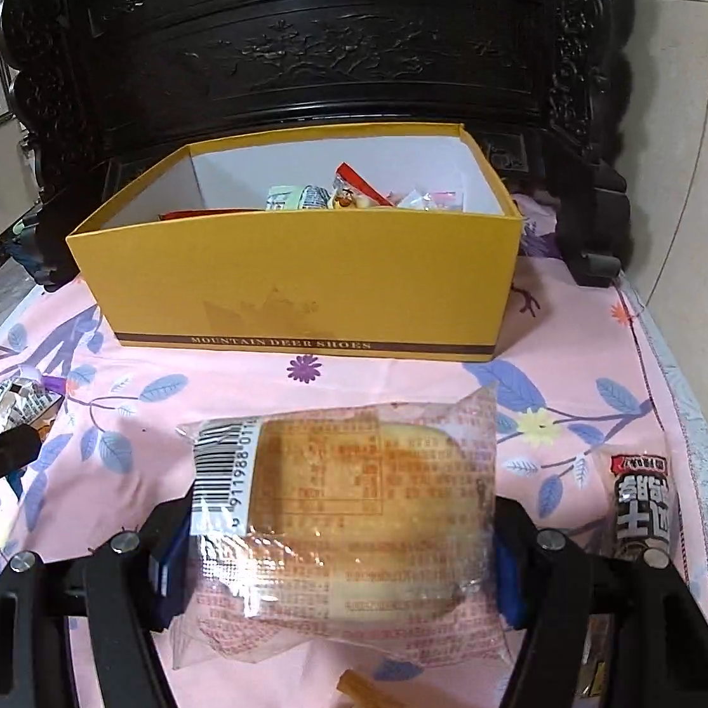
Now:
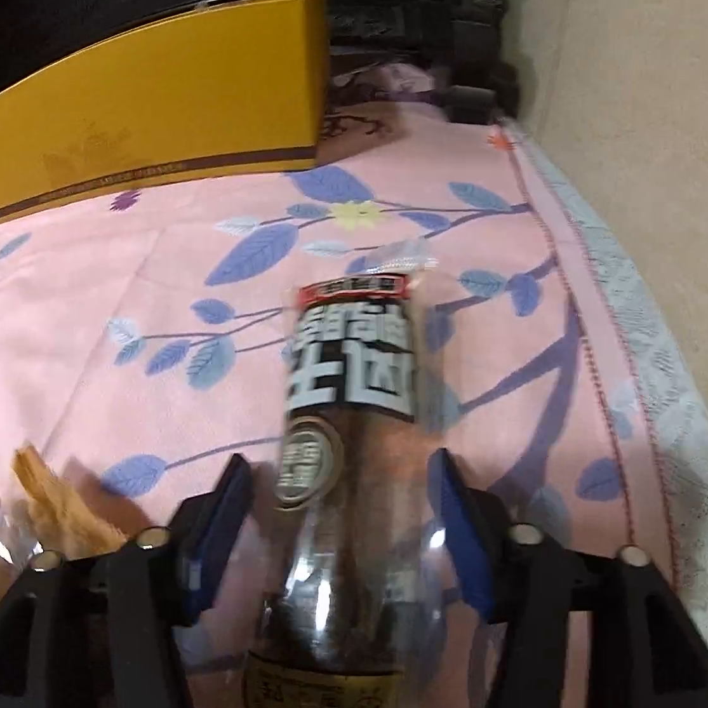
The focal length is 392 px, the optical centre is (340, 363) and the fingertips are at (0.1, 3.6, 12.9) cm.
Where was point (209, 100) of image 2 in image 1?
[410, 297]
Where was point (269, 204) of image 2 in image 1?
[465, 409]
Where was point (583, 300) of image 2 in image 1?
[683, 495]
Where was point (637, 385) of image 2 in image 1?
out of view
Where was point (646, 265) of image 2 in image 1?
out of view
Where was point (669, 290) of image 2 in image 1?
out of view
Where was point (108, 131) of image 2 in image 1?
[292, 300]
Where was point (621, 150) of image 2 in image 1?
out of view
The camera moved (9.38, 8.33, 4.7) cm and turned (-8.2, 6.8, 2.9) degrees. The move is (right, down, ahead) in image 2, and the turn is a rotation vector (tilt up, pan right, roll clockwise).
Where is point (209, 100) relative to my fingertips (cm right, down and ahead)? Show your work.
Same point in image 1: (410, 297)
Lens distortion: too large to triangulate
Depth ≈ 19.0 cm
Right of the camera ≈ -8.0 cm
Down from the camera ≈ -16.2 cm
From the fingertips = (right, down, depth) − fingertips = (-8.0, -16.2, 19.0) − (0.1, 3.6, 12.9) = (-8.1, -19.8, 6.1) cm
Between the fingers? no
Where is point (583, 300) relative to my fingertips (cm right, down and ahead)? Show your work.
Same point in image 1: (683, 495)
Lens distortion: too large to triangulate
Depth ≈ 16.6 cm
Right of the camera ≈ 12.1 cm
Down from the camera ≈ -3.2 cm
From the fingertips = (right, down, depth) − fingertips = (12.1, -3.2, 16.6) − (0.1, 3.6, 12.9) = (12.0, -6.8, 3.7) cm
Between the fingers? no
